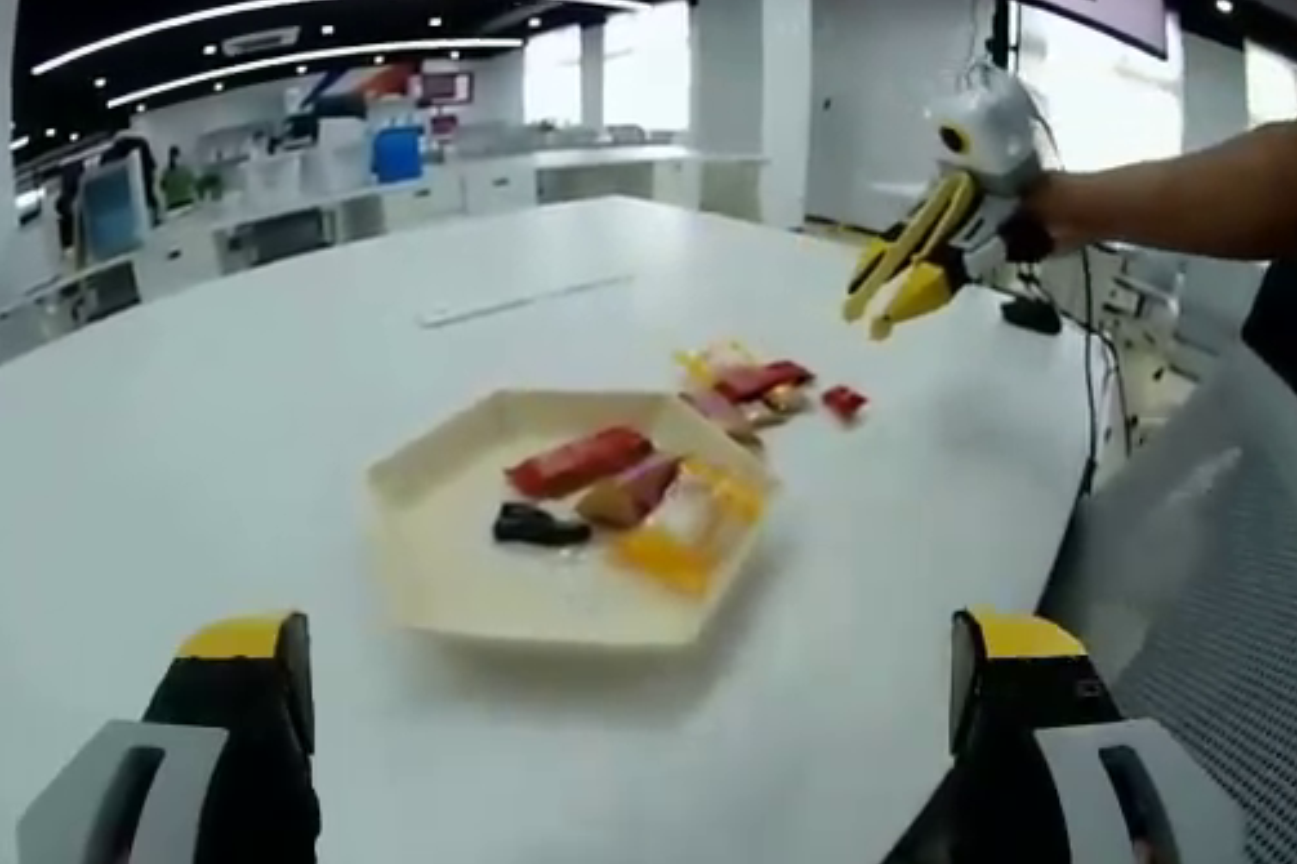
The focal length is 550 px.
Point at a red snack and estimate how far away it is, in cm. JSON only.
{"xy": [578, 465], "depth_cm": 31.0}
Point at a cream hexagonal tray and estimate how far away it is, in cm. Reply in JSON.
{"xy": [452, 581], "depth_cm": 24.1}
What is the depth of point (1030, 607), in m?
0.210
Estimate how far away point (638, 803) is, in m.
0.151
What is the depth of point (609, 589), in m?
0.241
